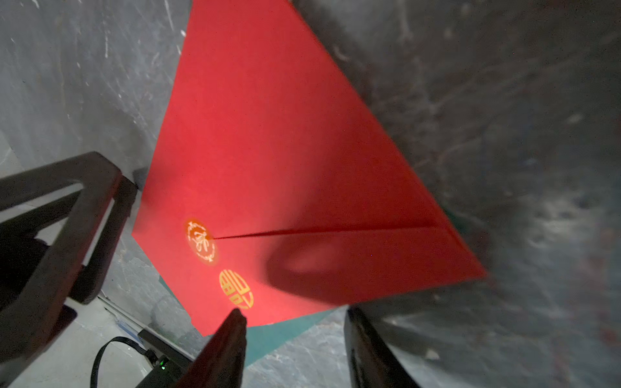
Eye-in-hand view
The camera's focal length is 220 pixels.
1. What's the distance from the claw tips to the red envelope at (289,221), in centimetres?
4 cm
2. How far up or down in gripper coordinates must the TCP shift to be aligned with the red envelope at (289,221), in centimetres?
up: 4 cm
